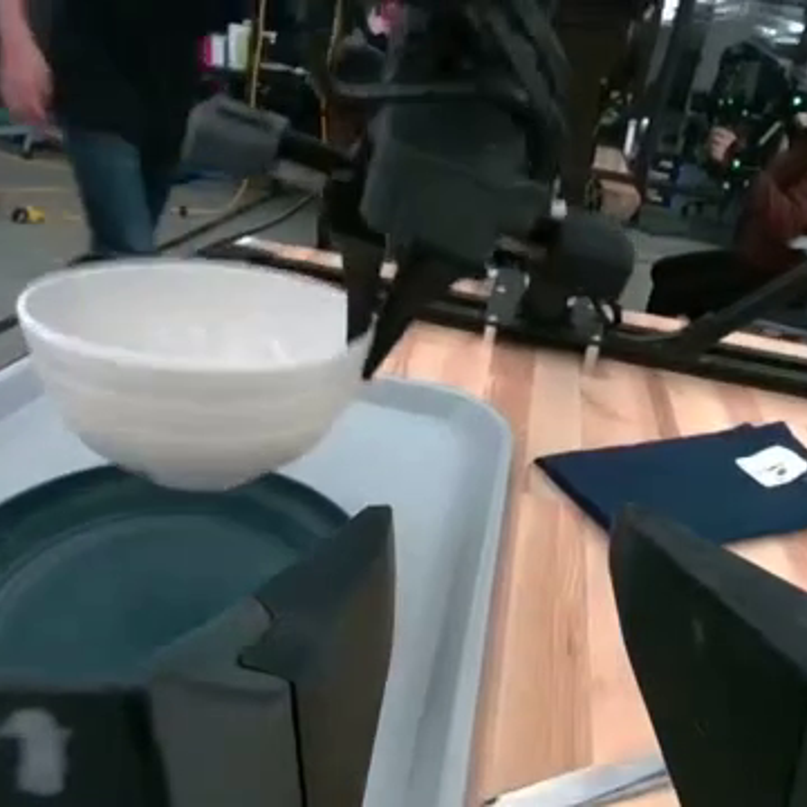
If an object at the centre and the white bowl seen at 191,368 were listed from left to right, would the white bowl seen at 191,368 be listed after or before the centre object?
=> before
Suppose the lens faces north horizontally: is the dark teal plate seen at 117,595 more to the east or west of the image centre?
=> west
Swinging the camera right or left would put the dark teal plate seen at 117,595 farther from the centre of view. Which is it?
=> right
